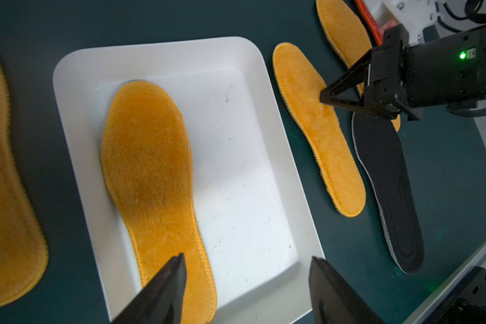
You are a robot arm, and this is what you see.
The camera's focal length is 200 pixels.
- If I nudge the orange-yellow insole near <301, 82> closer to the orange plush insole near <146, 152>, which way does it travel in the photo, right or left?
- Left
- In the camera's view, which way would the orange plush insole near <146, 152> need to slide to line up with the orange-yellow insole near <301, 82>: right or left?
- Right
- Suppose you trimmed away the left half of the picture. Would most of the black insole near <378, 149> remain?
- Yes
- With the gripper at the image centre, which of its sides is more likely to bump the black insole near <378, 149>, right or left?
- Right
